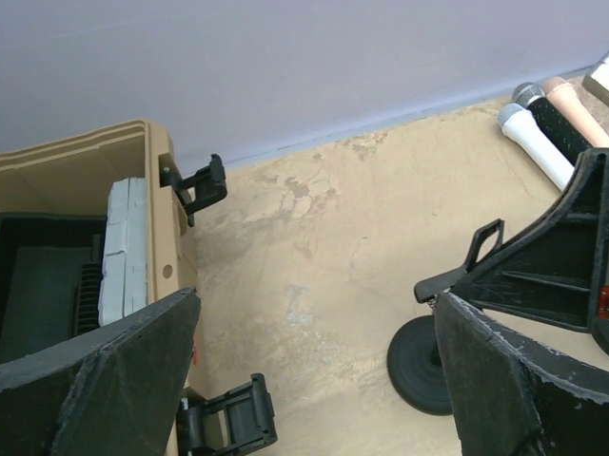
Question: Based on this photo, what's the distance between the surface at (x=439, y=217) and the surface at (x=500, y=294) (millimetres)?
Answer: Straight line: 333 millimetres.

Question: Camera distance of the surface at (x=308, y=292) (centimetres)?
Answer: Maybe 52.5 centimetres.

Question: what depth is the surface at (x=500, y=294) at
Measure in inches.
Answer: It's about 9.5 inches away.

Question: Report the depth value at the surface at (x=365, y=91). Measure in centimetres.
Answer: Maybe 65.6 centimetres.

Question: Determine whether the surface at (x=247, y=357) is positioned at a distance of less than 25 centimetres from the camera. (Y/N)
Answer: N.

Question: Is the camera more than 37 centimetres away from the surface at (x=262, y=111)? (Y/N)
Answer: Y.

